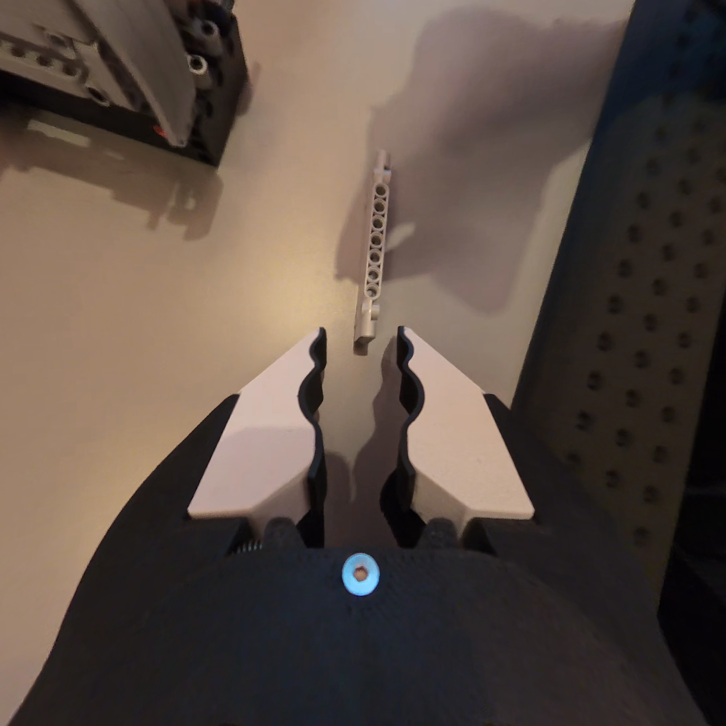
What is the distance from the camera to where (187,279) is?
0.153 metres

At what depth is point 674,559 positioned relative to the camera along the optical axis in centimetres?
16.7

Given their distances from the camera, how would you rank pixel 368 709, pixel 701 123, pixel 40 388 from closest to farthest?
pixel 368 709 → pixel 40 388 → pixel 701 123

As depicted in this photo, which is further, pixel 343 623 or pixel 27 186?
pixel 27 186

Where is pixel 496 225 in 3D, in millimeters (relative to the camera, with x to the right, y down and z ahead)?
(82, -84, 187)

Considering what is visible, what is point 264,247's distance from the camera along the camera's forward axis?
161 mm

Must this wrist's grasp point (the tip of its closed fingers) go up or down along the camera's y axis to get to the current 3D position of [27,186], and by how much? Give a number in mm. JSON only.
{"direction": "up", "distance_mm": 67}

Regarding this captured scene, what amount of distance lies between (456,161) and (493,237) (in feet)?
0.169

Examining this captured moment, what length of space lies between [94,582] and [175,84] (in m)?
0.143

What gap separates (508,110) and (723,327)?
7.50 inches

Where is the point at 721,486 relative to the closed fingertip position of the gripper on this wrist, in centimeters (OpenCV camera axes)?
(19.3, 8.2, 1.2)

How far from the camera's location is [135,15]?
0.085 m

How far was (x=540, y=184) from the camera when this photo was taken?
194mm

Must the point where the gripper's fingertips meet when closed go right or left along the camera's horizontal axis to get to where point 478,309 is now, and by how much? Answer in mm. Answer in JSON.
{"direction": "right", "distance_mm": 69}

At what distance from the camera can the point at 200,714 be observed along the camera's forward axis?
37mm

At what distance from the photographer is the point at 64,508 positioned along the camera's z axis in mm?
136

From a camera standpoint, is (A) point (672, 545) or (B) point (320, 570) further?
(A) point (672, 545)

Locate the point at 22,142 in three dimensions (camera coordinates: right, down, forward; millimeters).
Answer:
(-161, -104, 144)

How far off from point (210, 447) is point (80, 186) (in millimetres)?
162

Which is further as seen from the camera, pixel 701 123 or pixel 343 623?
pixel 701 123

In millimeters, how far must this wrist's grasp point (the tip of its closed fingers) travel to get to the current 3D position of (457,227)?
92

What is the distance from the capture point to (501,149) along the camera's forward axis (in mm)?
191

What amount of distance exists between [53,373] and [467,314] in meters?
0.210

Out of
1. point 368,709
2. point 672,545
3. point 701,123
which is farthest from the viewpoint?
point 701,123

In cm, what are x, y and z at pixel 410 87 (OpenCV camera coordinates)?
(2.8, -16.6, 18.3)

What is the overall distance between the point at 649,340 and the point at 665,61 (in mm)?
181

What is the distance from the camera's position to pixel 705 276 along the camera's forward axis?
0.184m
